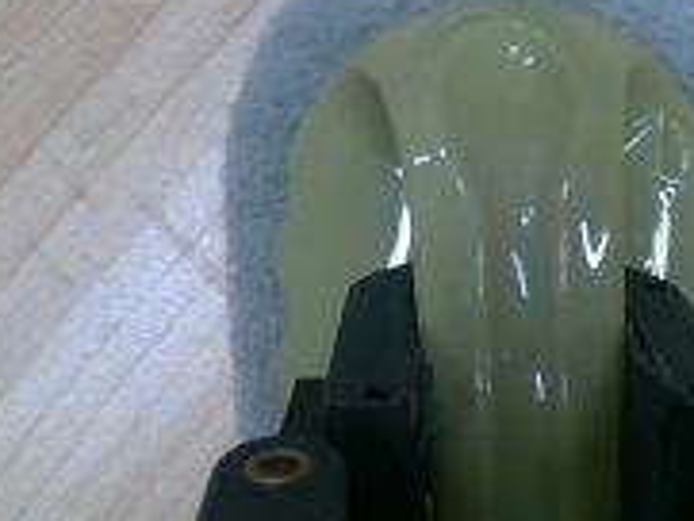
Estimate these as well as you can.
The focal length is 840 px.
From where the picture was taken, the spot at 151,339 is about 15.0 centimeters away.
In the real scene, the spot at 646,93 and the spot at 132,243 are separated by 9.3 centimeters, point to point.
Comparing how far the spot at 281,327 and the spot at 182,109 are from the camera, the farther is the spot at 182,109.
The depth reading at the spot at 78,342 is 15.2 centimeters.
